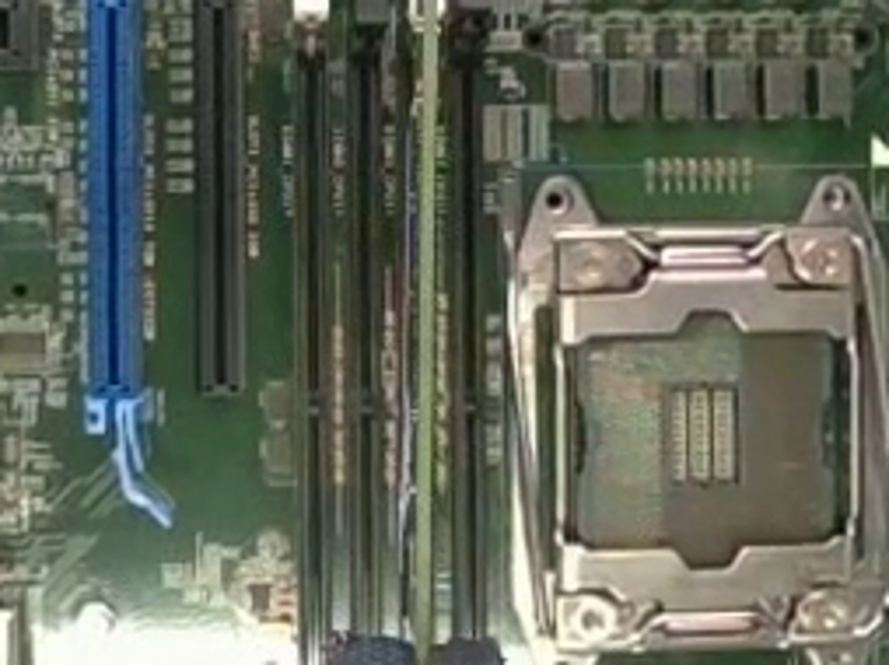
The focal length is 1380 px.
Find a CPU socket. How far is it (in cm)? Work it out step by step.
Pixel: (708, 484)
Endpoints: (706, 225), (717, 648)
Size in the image = √((717 − 706)² + (648 − 225)²) = 423 px
Actual size ≈ 8.4 cm
Distance = focal length × actual size ÷ size in the image = 1380 × 8.4 ÷ 423 = 27.4 cm
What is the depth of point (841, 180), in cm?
27.7
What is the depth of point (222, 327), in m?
0.266
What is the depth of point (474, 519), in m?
0.273
